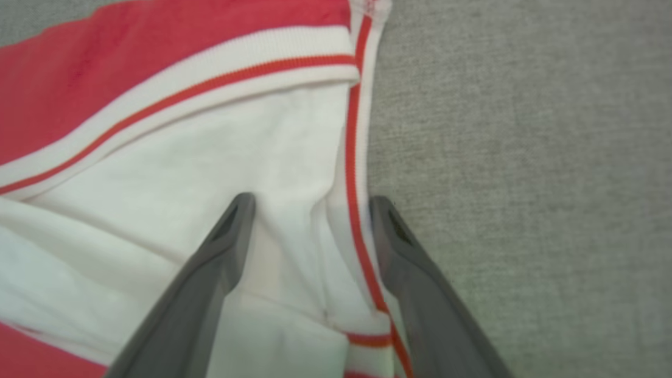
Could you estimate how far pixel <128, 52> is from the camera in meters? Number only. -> 0.10
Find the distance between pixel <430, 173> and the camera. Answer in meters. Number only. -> 0.10
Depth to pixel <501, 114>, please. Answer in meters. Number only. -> 0.10
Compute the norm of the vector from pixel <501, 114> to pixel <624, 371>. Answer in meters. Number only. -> 0.09
